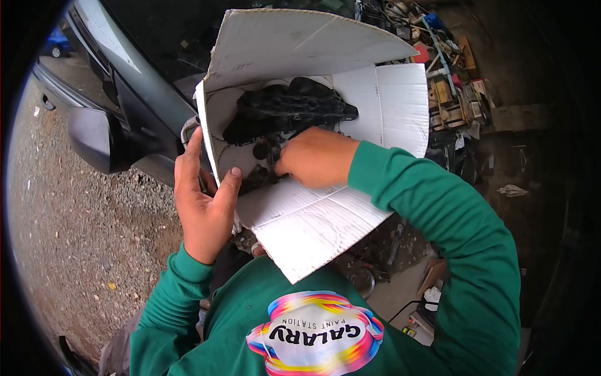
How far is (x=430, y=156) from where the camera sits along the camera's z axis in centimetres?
181.7

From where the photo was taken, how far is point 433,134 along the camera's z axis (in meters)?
1.96

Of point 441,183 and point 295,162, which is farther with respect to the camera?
point 295,162

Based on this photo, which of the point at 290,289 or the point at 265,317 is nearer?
the point at 265,317

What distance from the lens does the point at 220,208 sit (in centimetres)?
20.9

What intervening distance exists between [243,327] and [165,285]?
0.430 feet

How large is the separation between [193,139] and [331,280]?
332 mm

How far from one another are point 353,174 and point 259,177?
0.21 m

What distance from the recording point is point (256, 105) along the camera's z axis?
0.29m

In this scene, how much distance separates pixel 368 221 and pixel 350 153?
0.326 feet

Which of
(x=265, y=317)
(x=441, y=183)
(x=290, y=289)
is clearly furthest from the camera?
(x=290, y=289)

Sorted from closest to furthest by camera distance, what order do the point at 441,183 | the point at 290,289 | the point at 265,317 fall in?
1. the point at 441,183
2. the point at 265,317
3. the point at 290,289

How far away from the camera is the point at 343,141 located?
0.863 ft

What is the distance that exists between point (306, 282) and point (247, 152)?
267 millimetres

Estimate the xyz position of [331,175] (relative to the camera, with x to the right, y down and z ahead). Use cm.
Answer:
(4.0, -2.1, 26.7)

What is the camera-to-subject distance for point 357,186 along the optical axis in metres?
0.25

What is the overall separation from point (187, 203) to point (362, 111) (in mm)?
391

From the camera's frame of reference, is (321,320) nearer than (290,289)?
Yes

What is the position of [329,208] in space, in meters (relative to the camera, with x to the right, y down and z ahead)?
(0.042, 0.028, 0.297)

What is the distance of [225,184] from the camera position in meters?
0.22

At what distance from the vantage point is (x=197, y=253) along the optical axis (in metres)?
0.21

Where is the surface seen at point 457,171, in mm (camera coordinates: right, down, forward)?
(2132, -261, 2011)

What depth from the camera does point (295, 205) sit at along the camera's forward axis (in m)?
0.32
